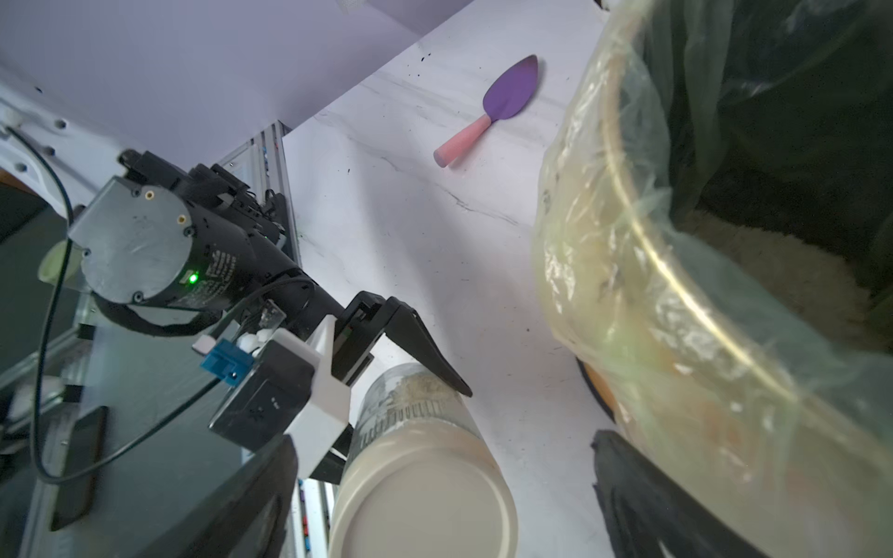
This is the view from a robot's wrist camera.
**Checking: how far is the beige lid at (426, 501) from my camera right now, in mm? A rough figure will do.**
127 millimeters.

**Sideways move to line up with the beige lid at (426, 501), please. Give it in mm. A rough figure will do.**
7 millimeters left.

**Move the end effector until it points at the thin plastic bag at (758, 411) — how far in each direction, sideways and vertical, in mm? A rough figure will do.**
67 millimeters right, 34 millimeters up.

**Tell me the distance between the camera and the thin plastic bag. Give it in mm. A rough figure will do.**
66 millimeters.

